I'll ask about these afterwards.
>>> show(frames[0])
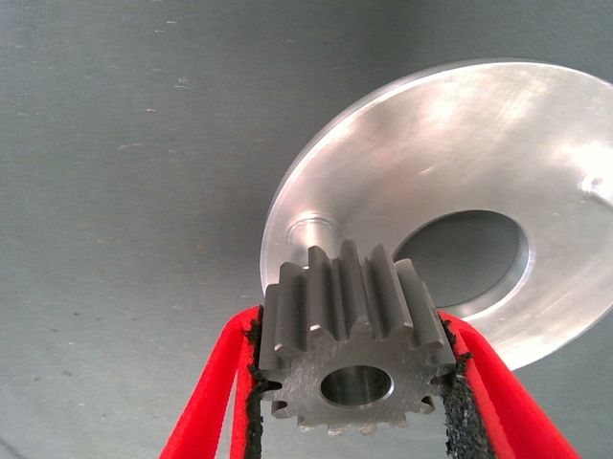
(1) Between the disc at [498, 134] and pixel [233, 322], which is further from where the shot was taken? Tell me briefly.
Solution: The disc at [498, 134], by depth.
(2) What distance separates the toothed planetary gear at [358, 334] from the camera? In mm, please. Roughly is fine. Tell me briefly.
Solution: 71 mm or so.
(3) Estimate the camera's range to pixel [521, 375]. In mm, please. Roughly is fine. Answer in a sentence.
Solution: It's 175 mm away.
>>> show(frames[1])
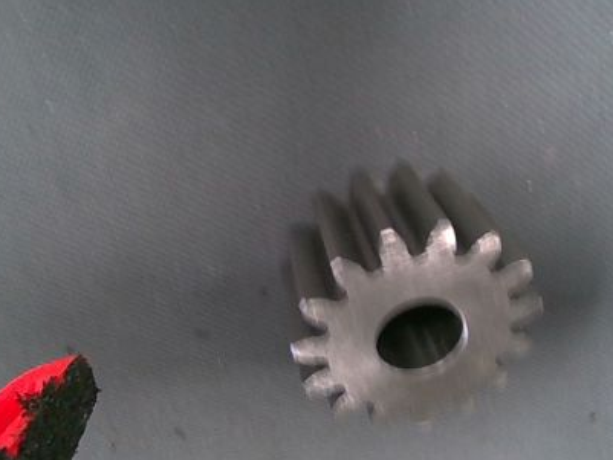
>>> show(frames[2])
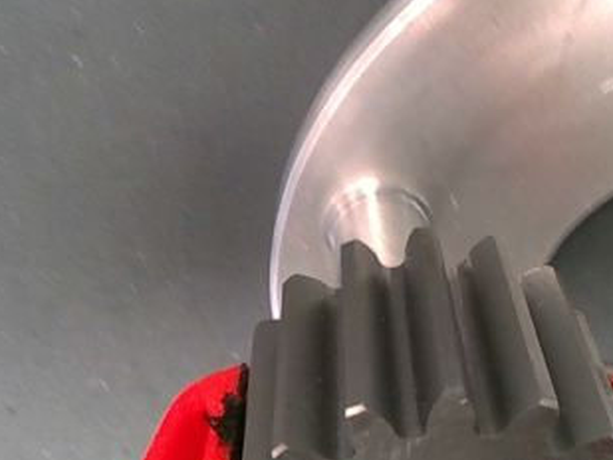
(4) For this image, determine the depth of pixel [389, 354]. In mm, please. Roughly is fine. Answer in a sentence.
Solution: The camera is 76 mm from pixel [389, 354].
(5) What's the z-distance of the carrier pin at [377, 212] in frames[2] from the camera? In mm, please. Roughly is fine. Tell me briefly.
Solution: Maybe 115 mm.
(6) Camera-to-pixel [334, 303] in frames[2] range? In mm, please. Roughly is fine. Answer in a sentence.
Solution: It's 86 mm away.
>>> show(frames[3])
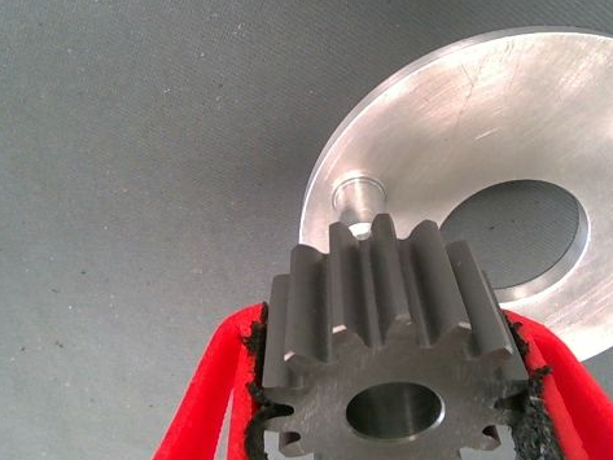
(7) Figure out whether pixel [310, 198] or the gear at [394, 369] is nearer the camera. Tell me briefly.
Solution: the gear at [394, 369]
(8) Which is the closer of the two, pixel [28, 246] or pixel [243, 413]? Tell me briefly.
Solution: pixel [243, 413]
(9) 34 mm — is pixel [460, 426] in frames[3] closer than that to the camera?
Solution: Nope
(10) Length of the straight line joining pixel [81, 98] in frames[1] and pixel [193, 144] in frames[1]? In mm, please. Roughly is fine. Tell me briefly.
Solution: Estimated: 19 mm.
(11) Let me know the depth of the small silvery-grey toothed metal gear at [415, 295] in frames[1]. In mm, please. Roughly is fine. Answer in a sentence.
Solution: I'd estimate 93 mm.
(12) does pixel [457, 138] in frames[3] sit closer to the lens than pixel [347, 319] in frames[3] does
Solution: Nope
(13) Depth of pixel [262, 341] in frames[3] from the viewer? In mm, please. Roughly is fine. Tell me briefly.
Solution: Close to 82 mm.
